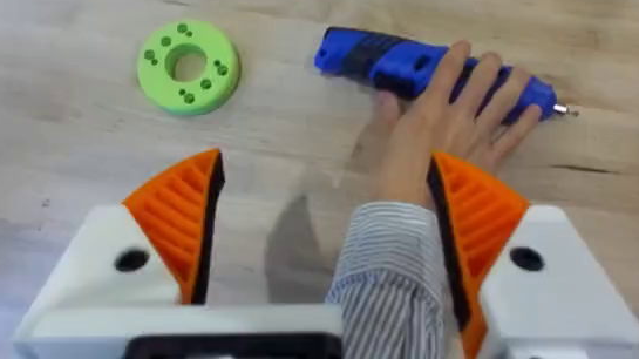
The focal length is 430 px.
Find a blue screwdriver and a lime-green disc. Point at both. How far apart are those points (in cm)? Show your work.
Blue screwdriver: at (385, 60), depth ≈ 34.5 cm
Lime-green disc: at (194, 96), depth ≈ 37.2 cm
Gap across the image ≈ 16.4 cm
Depth gap = 37.2 - 34.5 = 2.7 cm
Straight-line distance = √(gap across the image² + depth gap²) = √(16.4² + 2.7²) = 16.6 cm
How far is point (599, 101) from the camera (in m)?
0.440
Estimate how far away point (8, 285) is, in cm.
39.6
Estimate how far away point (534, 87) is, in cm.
34.2
